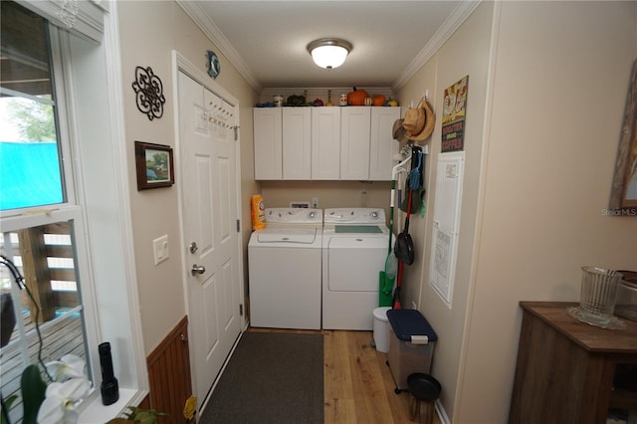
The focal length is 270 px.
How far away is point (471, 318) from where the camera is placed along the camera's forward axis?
4.71 ft

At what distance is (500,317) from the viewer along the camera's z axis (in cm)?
143

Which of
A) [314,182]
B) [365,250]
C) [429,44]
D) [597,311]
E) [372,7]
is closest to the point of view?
[597,311]

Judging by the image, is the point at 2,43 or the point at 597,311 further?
the point at 597,311

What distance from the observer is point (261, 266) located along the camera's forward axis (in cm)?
251

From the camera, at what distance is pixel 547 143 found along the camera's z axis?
1.29 metres

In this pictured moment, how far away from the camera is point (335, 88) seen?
3.00 metres

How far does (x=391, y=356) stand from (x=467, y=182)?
4.61 ft

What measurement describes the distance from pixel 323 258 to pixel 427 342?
1.06 meters

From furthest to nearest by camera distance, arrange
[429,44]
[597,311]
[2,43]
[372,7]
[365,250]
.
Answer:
[365,250] → [429,44] → [372,7] → [597,311] → [2,43]

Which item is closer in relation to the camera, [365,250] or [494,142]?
[494,142]

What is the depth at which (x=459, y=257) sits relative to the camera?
152 centimetres

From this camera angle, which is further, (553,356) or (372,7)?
(372,7)

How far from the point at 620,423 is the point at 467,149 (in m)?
1.35

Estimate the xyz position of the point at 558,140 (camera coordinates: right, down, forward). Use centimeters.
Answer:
(114, -34, 129)

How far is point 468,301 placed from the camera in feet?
4.66

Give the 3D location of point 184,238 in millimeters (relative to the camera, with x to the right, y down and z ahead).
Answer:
(-715, 141, 1447)

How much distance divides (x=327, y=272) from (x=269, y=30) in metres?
1.92

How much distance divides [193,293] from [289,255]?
1.02 m

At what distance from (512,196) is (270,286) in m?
2.00

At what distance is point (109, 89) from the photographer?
36.6 inches

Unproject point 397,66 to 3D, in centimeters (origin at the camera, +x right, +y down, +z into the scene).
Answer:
(68, -126, 235)

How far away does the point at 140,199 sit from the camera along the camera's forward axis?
1.10m
